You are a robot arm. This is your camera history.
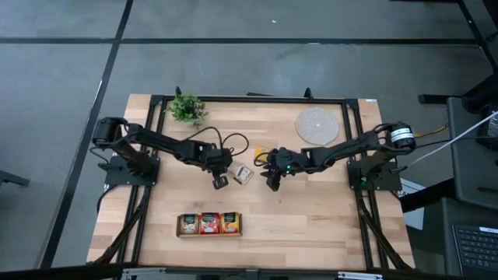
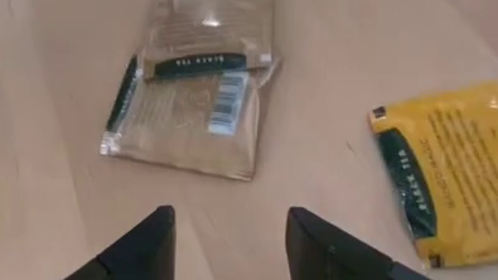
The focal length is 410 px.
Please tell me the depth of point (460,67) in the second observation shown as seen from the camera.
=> 7.1 in
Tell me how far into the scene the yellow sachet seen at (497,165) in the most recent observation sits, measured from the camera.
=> 6.1 in
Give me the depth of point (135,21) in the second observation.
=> 8.8 in
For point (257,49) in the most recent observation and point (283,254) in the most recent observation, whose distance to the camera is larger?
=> Point (257,49) in the most recent observation
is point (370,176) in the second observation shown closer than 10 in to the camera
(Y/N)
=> Y
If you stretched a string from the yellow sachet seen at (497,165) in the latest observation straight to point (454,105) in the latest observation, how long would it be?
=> 1.1 in
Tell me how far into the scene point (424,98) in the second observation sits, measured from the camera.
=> 6.8 in
